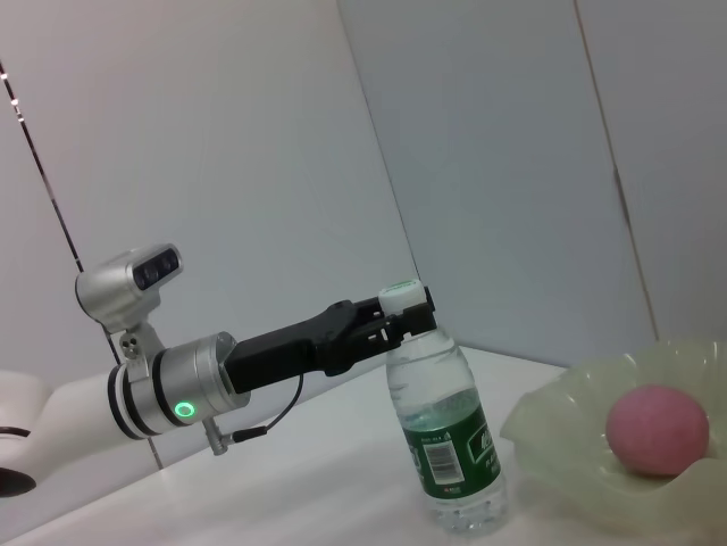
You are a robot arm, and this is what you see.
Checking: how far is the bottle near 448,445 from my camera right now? Its depth is about 47.0 cm.
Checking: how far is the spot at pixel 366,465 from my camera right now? Its depth is about 64.1 cm.
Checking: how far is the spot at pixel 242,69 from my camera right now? Its depth is about 84.7 cm.
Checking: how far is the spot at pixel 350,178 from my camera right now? Its depth is about 91.6 cm.
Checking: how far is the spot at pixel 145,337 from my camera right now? Its depth is about 50.6 cm.
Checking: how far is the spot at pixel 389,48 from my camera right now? Its depth is about 82.2 cm.
